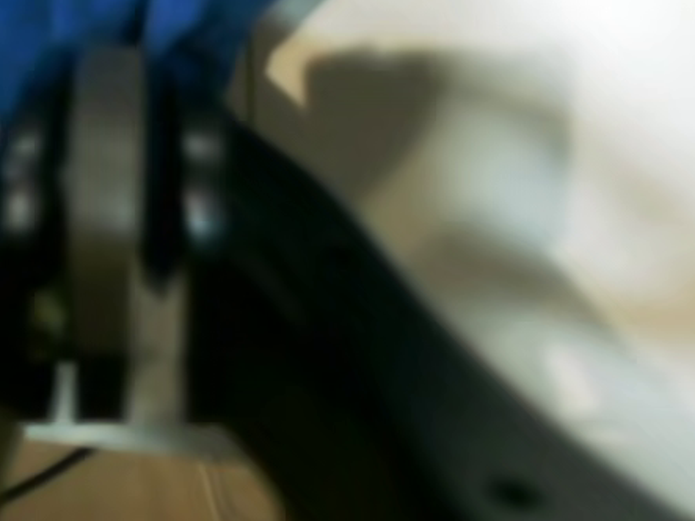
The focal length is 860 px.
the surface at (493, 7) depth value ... 14.0 cm.
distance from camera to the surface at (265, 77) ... 14.6 cm.
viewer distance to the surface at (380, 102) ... 14.7 cm.
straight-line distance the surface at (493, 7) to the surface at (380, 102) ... 2.3 cm.
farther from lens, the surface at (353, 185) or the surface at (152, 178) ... The surface at (353, 185).
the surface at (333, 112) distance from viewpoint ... 14.8 cm.
